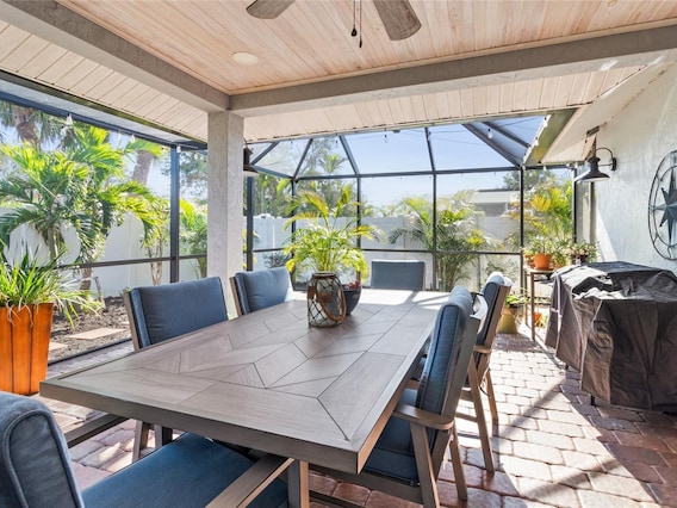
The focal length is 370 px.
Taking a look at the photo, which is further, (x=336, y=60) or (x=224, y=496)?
(x=336, y=60)

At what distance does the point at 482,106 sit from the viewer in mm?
3649

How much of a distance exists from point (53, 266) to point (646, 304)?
4.42 m

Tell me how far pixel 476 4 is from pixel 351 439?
237 cm

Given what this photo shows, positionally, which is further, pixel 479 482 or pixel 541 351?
pixel 541 351

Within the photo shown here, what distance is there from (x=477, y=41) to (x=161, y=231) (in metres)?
4.17

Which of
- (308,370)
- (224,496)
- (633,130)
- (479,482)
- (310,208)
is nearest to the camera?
(224,496)

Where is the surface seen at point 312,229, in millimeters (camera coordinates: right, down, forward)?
(-383, -372, 5688)

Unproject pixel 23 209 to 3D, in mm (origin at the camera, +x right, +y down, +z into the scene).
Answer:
(-2925, -415, 3572)

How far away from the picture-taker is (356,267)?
5.91 meters

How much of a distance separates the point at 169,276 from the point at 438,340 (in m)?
4.53

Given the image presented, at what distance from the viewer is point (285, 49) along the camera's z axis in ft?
8.89

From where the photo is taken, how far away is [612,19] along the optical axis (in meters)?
2.25

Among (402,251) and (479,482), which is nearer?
(479,482)

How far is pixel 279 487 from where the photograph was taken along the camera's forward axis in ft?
3.89

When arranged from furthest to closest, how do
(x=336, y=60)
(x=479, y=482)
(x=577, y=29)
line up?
(x=336, y=60) > (x=577, y=29) > (x=479, y=482)

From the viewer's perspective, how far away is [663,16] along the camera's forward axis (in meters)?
2.21

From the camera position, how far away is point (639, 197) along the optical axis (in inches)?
134

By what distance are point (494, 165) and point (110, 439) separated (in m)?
5.89

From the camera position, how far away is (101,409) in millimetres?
1174

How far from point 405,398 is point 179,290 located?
4.24ft

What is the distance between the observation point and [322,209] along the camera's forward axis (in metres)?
6.36

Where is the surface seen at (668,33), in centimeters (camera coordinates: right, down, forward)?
(210, -140, 229)
